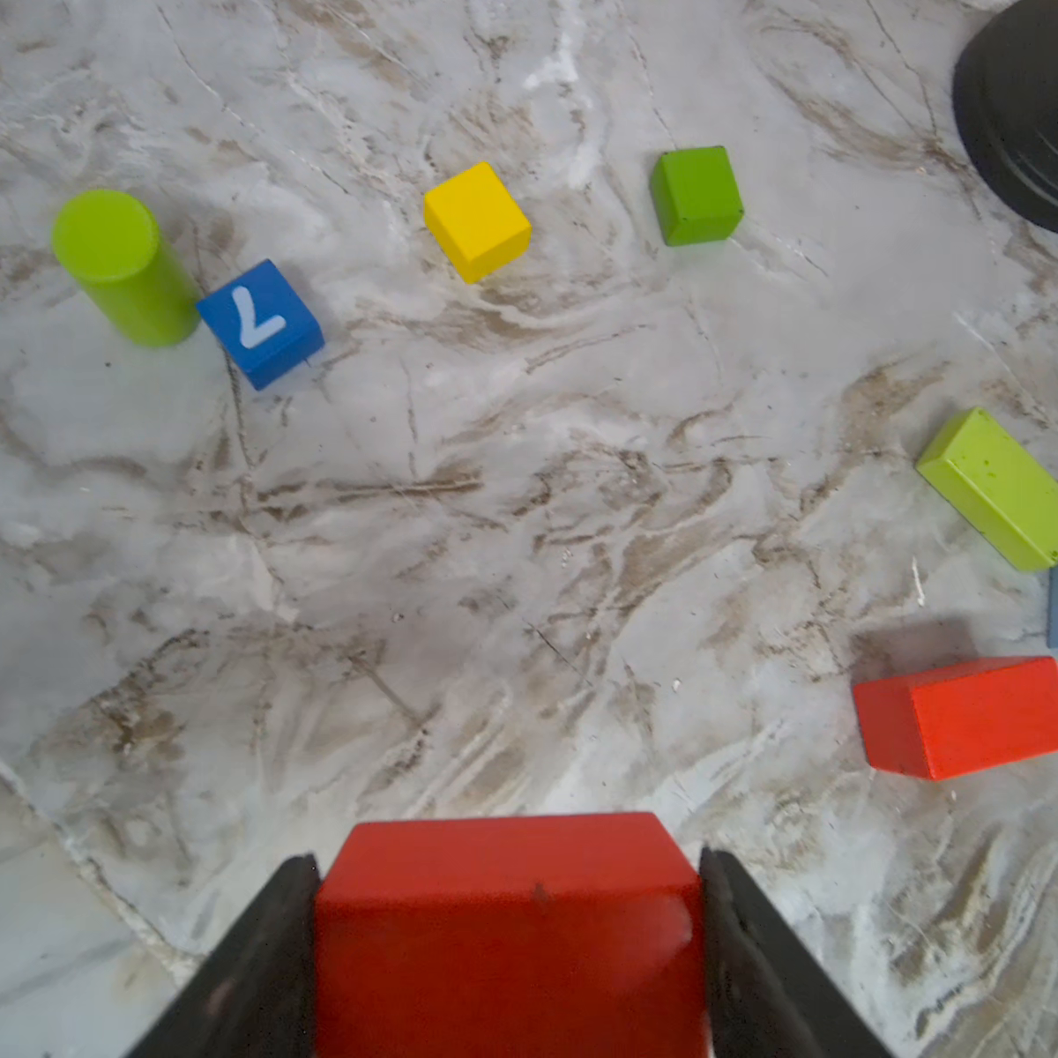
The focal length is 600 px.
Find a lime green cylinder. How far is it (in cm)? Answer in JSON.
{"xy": [112, 251], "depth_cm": 17.8}
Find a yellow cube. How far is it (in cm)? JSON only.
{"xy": [477, 222], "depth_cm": 22.3}
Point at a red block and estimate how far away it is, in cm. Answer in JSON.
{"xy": [501, 935], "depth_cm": 7.6}
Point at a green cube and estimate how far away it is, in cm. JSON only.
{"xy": [695, 189], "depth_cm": 23.9}
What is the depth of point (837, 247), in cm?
26.3
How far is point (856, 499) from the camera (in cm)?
24.4
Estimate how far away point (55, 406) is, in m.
0.205
